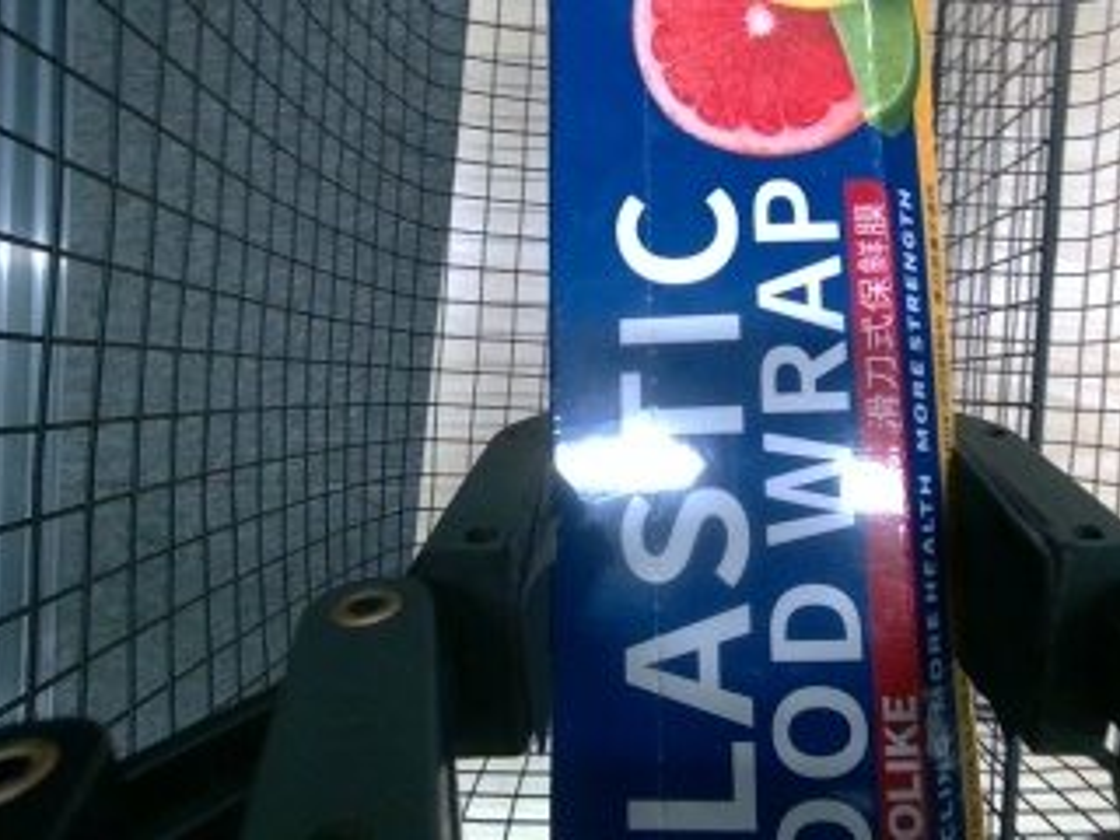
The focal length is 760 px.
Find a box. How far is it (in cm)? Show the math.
Position in the image: (761, 705)
Edge pixels: (555, 420), (947, 417)
Span in the image = √((947 - 555)² + (420 - 417)²) = 392 px
True span ≈ 4.5 cm
Depth = focal length · true span / span in the image = 760 · 4.5 / 392 = 8.7 cm
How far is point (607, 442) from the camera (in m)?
0.09
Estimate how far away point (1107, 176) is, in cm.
33.0
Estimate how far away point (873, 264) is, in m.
0.09
